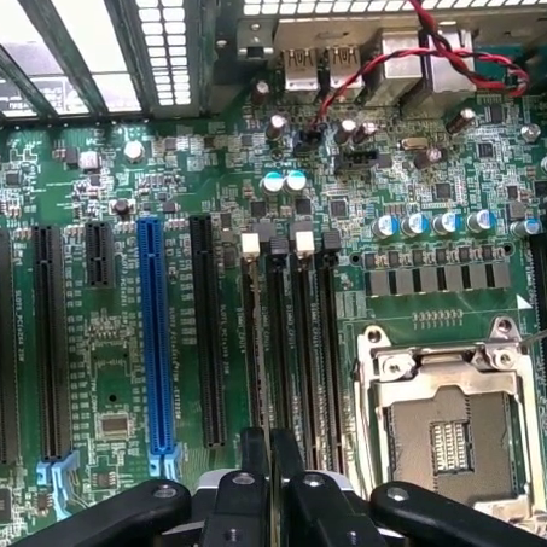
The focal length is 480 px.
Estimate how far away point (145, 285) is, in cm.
18.5
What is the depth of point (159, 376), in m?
0.183
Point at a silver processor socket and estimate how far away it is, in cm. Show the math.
Location: (448, 434)
Opposite edges: (358, 438), (537, 425)
Apparent size = sqrt((537 - 358)^2 + (438 - 425)^2) = 179 px
Physical size ≈ 7.6 cm
Depth = focal length * physical size / apparent size = 480 * 7.6 / 179 = 20.4 cm
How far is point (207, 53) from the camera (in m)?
0.149
